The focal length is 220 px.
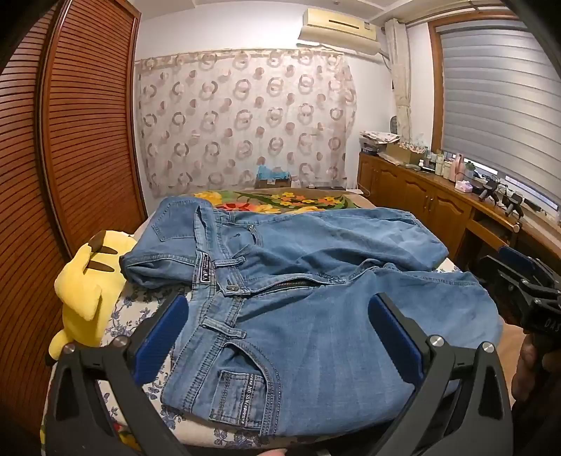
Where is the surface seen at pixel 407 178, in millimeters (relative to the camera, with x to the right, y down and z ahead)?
(1070, -453, 1522)

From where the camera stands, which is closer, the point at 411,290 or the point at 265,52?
the point at 411,290

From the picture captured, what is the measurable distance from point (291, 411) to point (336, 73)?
247.9cm

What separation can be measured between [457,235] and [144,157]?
279.7 cm

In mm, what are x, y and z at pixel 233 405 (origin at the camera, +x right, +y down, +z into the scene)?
(-45, 170, 159)

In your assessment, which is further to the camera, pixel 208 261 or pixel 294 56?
pixel 294 56

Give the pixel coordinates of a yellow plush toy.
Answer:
(88, 295)

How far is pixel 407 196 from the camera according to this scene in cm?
156.6

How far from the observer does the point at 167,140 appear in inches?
71.13

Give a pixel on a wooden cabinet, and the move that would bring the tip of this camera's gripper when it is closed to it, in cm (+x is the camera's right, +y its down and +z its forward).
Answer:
(438, 203), offset (113.9, -24.1, 108.6)

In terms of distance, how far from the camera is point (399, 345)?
71mm

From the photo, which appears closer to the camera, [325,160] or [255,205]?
[255,205]

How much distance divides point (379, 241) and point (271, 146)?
190.4 cm

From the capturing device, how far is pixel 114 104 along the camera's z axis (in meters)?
0.727

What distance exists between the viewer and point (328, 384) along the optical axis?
17.9cm

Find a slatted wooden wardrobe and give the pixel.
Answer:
[70, 140]

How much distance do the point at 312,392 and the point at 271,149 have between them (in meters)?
2.150

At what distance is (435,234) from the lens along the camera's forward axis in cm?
127.9

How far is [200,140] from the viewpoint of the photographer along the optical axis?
188.2cm

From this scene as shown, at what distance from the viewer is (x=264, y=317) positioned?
27.0 centimetres
